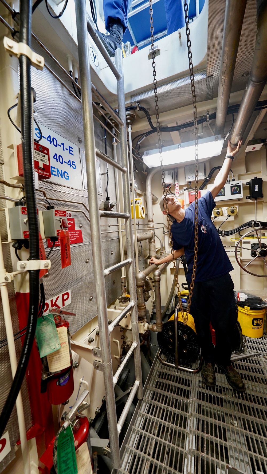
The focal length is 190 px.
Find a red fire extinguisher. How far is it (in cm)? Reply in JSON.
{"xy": [61, 378], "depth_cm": 95.1}
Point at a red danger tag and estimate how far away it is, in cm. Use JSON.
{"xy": [42, 255], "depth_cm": 93.0}
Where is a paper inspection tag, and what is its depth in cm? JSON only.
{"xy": [61, 354], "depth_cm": 93.1}
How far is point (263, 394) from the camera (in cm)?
137.7
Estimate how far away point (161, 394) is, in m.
1.425
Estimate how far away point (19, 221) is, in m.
0.878
